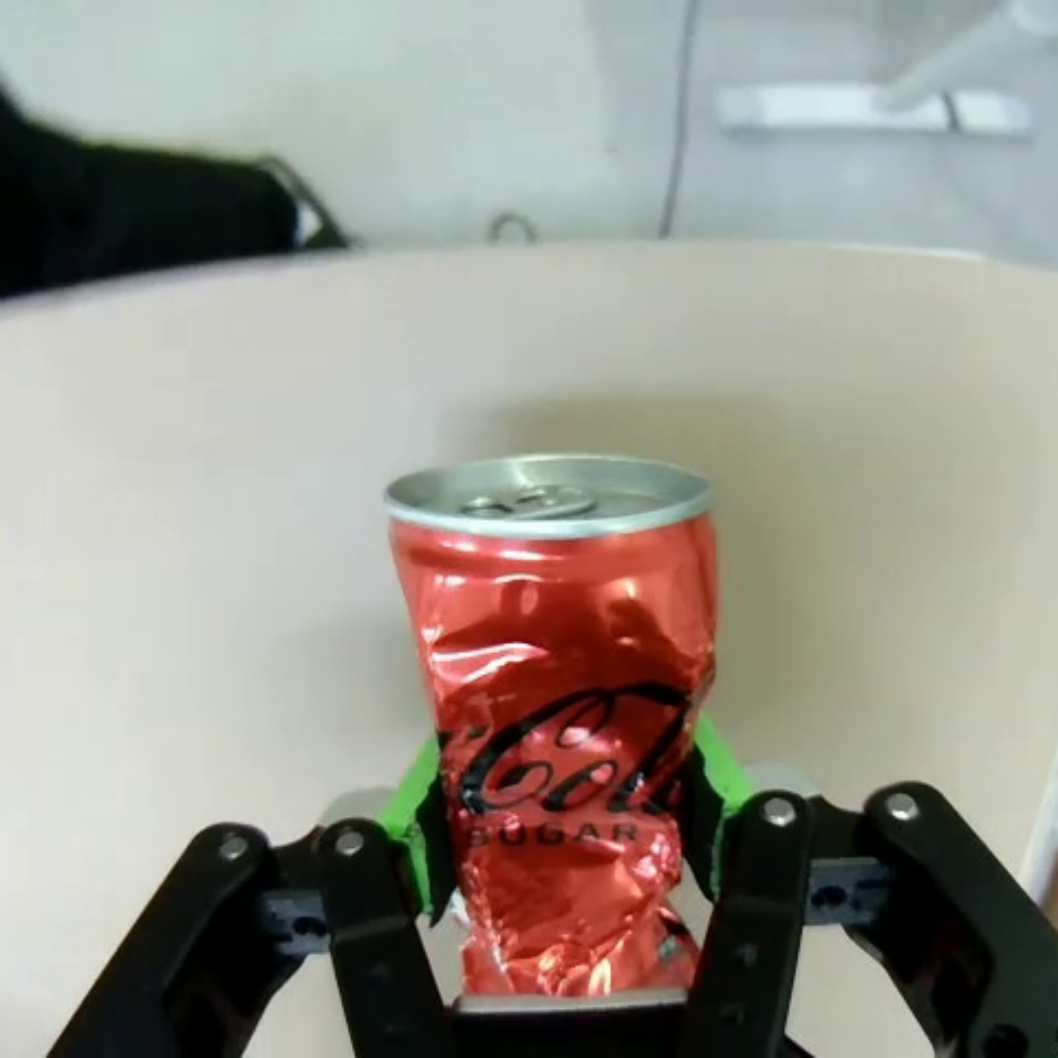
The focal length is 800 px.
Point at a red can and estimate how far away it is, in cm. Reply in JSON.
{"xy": [556, 574], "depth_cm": 11.3}
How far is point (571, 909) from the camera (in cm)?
11.9
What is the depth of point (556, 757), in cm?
11.9
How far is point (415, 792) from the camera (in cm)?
12.6
